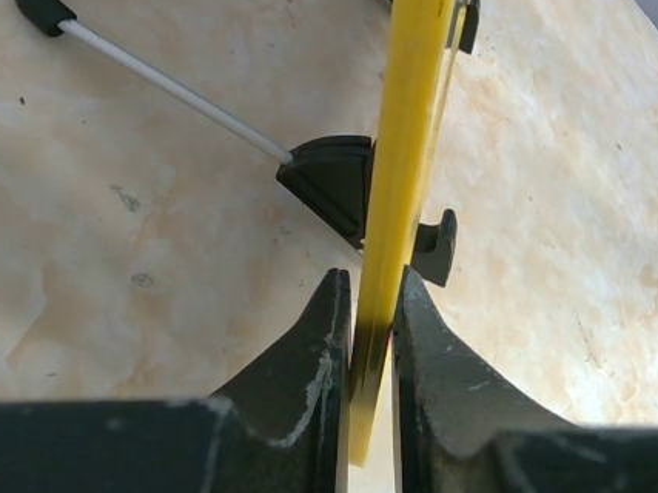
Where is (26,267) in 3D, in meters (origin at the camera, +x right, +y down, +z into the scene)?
(-0.078, 0.005, 0.179)

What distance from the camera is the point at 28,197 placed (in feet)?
0.610

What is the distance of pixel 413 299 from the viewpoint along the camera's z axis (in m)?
0.128

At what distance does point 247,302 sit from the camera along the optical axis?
21.9 centimetres

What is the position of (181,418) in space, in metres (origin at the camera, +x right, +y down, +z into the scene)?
(-0.008, 0.009, 0.036)

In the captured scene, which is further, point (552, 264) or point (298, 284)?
point (552, 264)

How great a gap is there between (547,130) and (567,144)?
21 millimetres

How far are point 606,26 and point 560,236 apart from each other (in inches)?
12.01

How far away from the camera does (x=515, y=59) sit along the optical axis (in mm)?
419

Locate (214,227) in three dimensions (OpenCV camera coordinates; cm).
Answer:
(-3.7, -0.7, 22.1)

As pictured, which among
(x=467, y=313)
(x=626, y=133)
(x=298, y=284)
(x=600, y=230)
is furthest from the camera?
(x=626, y=133)

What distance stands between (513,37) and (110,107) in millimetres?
306

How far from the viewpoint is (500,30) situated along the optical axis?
420mm

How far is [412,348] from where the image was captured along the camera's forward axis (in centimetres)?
10.3

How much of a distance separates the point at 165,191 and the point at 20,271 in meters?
0.052

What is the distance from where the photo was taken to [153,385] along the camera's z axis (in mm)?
189

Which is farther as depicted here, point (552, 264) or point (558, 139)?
point (558, 139)

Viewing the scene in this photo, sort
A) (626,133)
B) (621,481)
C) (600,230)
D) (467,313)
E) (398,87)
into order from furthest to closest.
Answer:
(626,133), (600,230), (467,313), (398,87), (621,481)

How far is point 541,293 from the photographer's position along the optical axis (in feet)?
1.090

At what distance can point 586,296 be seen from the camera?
359 mm

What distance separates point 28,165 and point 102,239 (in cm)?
2.8

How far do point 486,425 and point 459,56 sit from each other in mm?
329

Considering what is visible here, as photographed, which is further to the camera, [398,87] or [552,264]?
[552,264]
